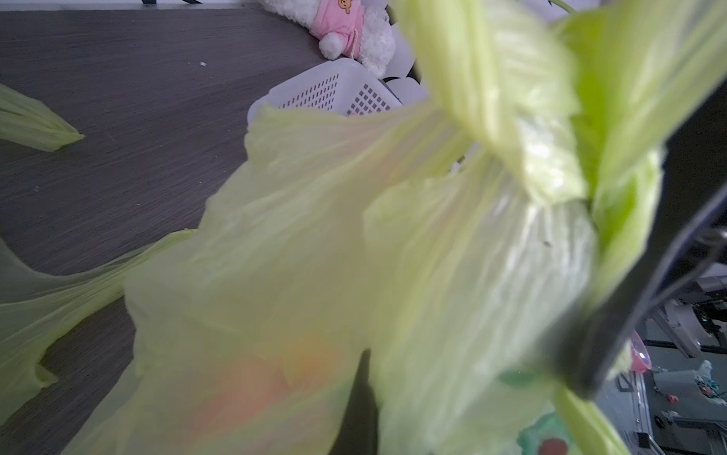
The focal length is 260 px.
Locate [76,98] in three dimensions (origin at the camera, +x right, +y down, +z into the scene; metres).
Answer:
(-0.336, -0.142, 0.317)

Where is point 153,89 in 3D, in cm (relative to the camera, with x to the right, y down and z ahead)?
(-28.8, -17.8, 36.7)

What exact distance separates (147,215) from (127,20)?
0.997 feet

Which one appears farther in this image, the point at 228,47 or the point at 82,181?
the point at 228,47

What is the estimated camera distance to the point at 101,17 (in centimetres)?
37.3

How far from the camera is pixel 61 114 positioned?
11.94 inches

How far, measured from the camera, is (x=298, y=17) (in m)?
0.547

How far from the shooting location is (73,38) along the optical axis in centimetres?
34.4

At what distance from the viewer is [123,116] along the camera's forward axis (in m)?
0.334

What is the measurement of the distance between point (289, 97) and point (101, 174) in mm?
223

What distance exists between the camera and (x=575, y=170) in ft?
0.162

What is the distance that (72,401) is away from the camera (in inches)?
9.05

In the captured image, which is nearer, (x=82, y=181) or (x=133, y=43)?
(x=82, y=181)

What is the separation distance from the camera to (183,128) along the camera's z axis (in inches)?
14.36

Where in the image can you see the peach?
[251,381]

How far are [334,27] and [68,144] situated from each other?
1.604ft

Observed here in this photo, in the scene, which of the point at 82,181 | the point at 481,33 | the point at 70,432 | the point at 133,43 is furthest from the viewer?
the point at 133,43
